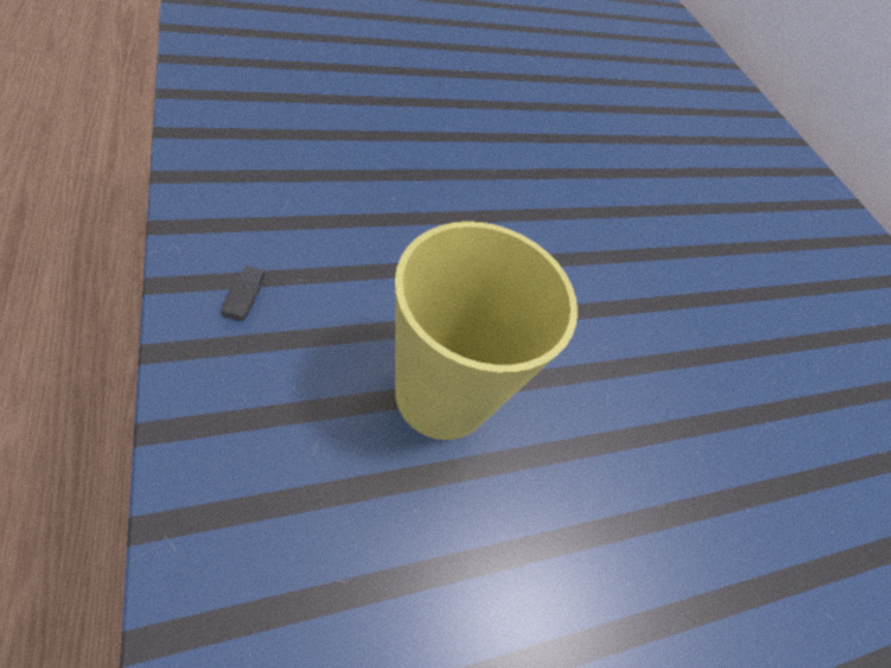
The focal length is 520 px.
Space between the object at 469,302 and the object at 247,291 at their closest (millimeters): 93
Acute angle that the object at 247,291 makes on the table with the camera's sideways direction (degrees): 81
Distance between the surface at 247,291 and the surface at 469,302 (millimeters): 132
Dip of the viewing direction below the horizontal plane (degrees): 55
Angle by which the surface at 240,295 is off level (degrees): 0
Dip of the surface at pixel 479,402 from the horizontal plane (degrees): 83
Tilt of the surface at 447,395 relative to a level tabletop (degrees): 83
